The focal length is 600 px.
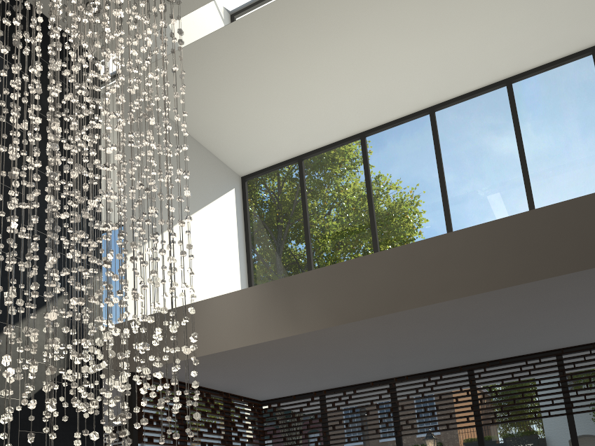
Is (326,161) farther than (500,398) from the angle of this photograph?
Yes

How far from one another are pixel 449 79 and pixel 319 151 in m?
1.79

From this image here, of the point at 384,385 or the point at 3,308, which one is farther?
the point at 384,385

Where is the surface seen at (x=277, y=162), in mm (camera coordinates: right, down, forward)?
(-271, -762, 8414)

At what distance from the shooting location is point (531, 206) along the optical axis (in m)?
6.62

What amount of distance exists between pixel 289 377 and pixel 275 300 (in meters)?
1.48

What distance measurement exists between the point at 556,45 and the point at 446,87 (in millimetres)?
1144

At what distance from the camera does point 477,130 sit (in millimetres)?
7280

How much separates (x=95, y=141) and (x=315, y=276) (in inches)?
77.4

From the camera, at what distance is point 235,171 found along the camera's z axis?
27.9ft

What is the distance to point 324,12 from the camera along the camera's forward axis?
6.28 metres

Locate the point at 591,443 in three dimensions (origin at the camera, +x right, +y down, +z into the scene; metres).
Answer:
(2.80, 2.05, 5.46)

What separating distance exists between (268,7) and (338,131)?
209 centimetres

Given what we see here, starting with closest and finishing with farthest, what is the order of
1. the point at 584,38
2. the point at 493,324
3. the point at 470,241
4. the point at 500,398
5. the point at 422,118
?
1. the point at 470,241
2. the point at 493,324
3. the point at 500,398
4. the point at 584,38
5. the point at 422,118

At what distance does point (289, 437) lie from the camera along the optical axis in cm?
680

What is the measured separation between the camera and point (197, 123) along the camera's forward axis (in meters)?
7.54

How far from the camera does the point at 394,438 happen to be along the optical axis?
631 cm

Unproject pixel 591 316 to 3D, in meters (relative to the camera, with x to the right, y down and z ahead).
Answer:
(2.40, 0.75, 4.92)

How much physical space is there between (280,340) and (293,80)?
3.29 m

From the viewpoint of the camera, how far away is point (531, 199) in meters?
6.65

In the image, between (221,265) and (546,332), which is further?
(221,265)

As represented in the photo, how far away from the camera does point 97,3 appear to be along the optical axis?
14.6 ft

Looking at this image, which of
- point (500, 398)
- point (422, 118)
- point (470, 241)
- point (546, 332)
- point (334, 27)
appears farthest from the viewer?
point (422, 118)
